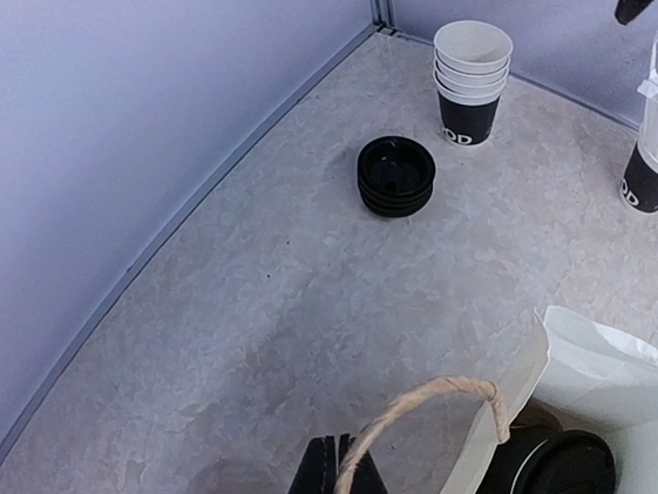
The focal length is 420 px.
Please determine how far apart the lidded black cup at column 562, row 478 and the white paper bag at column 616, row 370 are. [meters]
0.097 meters
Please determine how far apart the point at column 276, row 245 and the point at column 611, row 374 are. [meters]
0.401 meters
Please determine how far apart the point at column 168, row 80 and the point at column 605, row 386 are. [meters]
0.558 meters
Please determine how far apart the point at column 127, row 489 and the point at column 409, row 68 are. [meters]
0.734 meters
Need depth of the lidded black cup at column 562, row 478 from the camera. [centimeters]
23.7 centimeters
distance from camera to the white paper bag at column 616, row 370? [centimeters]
20.7 centimeters
